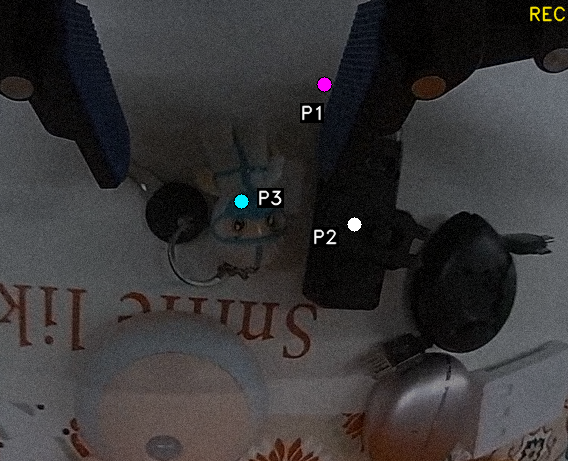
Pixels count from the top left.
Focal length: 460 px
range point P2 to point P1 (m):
0.057
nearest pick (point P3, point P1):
point P3
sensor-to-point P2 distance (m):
0.168
